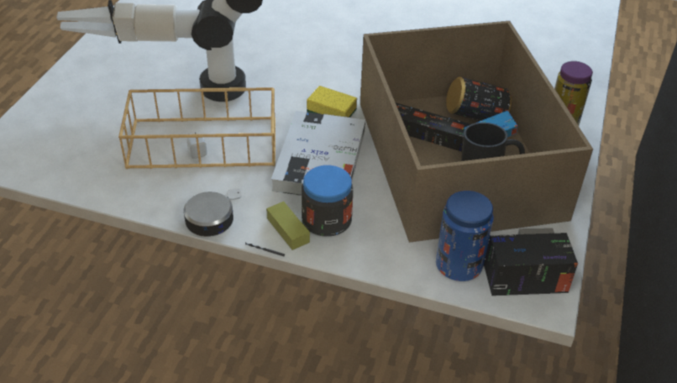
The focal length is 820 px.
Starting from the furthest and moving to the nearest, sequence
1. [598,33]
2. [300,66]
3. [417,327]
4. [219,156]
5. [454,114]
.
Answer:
[417,327] > [598,33] > [300,66] > [454,114] > [219,156]

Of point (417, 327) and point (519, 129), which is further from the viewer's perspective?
point (417, 327)

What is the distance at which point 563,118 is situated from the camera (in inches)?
56.42

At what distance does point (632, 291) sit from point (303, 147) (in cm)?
107.6

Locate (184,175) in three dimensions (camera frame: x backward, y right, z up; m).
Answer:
(-1.533, -0.289, 0.029)

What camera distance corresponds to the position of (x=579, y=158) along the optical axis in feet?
4.463

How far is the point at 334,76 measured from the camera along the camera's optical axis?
5.815ft

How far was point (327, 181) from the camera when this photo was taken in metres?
1.387

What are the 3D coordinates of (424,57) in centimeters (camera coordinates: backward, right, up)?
(-164.7, 17.3, 26.9)

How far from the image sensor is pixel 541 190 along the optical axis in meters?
1.396

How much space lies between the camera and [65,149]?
1.581 metres

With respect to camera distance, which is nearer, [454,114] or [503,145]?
[503,145]

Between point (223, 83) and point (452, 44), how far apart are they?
474mm

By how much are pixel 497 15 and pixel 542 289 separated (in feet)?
2.828

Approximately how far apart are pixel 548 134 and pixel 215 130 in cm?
64.3

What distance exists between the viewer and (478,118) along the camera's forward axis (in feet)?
5.314

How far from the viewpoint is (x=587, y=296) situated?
227.1 cm

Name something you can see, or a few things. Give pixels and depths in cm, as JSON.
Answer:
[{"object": "box", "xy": [432, 127], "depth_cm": 158.8}, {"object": "jar", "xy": [464, 235], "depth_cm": 127.9}, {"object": "can", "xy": [477, 99], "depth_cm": 159.0}]
